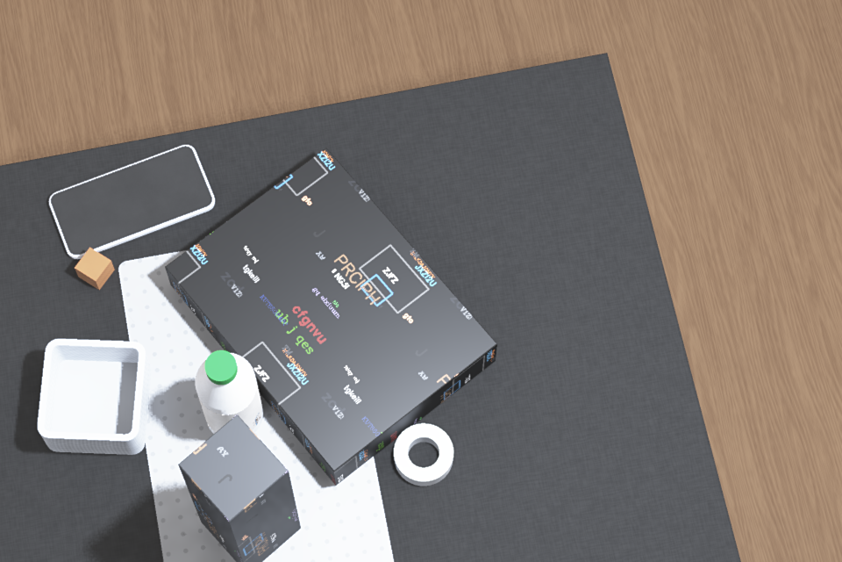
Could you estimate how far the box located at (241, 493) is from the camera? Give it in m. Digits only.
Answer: 1.84
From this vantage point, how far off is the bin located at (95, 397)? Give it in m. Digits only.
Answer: 2.10
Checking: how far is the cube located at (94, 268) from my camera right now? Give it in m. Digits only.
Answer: 2.12
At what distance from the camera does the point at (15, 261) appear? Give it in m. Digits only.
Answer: 2.15
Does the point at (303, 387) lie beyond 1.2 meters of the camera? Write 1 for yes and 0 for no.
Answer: 1
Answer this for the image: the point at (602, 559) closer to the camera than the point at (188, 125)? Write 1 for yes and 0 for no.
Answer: 1
